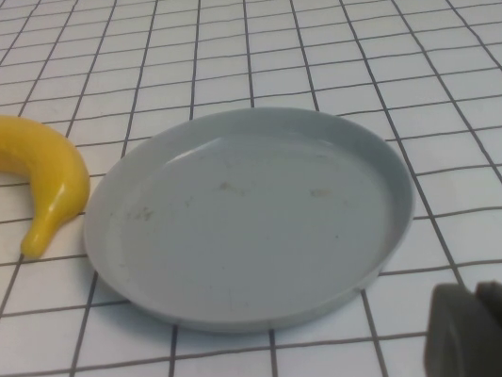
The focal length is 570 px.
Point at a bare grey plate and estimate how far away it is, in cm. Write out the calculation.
Position in the image: (250, 221)
Opposite edges: (84, 220), (412, 220)
Apparent span = 412 - 84 = 328 px
Real span ≈ 18.4 cm
Depth = focal length × real span / apparent span = 570 × 18.4 / 328 = 32.0 cm
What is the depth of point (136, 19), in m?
0.592
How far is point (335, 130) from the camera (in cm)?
37.7
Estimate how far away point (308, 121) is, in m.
0.388
